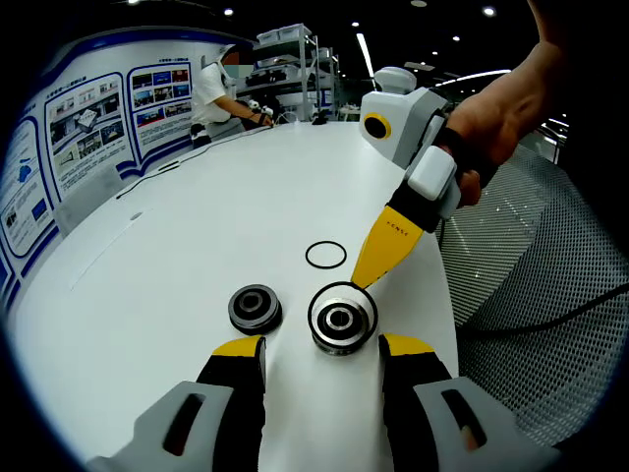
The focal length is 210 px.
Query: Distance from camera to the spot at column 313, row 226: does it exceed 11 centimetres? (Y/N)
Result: Y
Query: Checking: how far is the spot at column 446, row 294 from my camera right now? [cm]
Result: 16.8 centimetres
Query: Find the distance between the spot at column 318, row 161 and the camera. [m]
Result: 0.502 metres
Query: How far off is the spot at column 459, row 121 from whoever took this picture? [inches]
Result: 4.6 inches
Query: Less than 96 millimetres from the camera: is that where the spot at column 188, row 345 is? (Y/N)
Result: N
